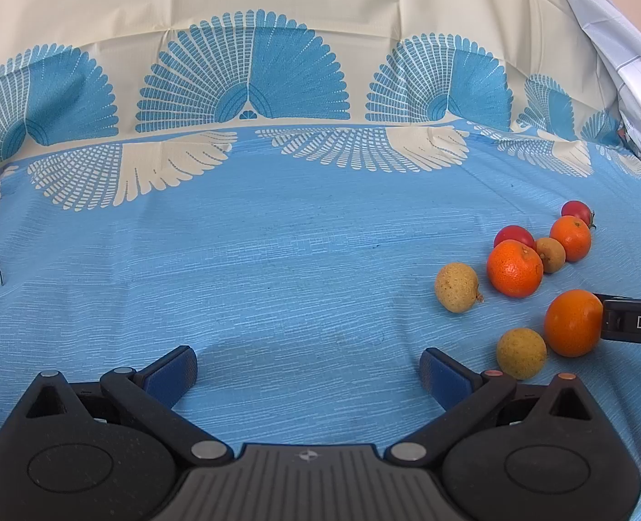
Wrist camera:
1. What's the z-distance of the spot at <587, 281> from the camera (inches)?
The z-distance from the camera to the spot at <587, 281> is 7.1 inches.
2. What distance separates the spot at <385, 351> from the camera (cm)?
The depth of the spot at <385, 351> is 14.2 centimetres.
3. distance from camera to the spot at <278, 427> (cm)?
From where the picture was taken, the spot at <278, 427> is about 11.5 centimetres away.
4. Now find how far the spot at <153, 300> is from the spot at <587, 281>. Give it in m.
The 3D distance between the spot at <587, 281> and the spot at <153, 300> comes to 0.271 metres.
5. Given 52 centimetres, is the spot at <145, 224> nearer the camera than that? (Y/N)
Y
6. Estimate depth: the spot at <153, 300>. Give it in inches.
The spot at <153, 300> sits 6.3 inches from the camera.
